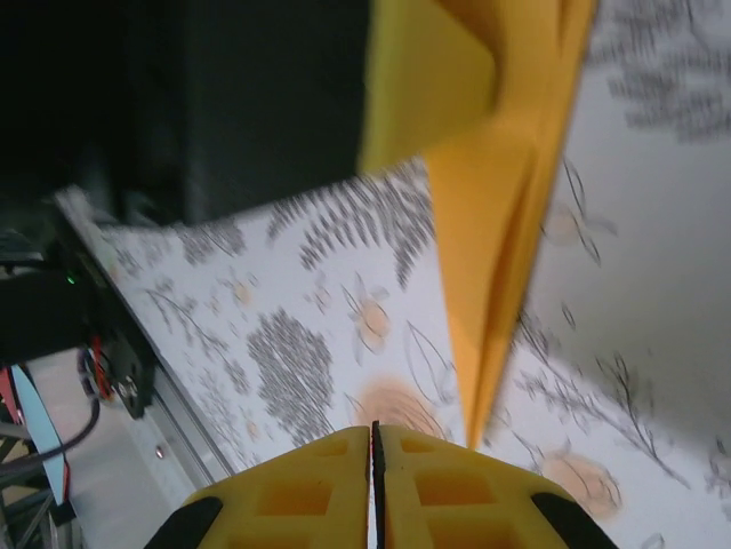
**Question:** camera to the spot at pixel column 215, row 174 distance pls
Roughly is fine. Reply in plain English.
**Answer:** It's 8 cm away.

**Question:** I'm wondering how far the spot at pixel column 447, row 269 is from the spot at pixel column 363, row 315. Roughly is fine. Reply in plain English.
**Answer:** approx 4 cm

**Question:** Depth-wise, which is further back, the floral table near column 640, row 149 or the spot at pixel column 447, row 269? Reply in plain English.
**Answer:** My answer is the spot at pixel column 447, row 269.

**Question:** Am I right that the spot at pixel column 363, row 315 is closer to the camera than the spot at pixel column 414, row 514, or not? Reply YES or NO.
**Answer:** NO.

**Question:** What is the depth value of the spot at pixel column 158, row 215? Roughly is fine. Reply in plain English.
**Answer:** It's about 9 cm away.

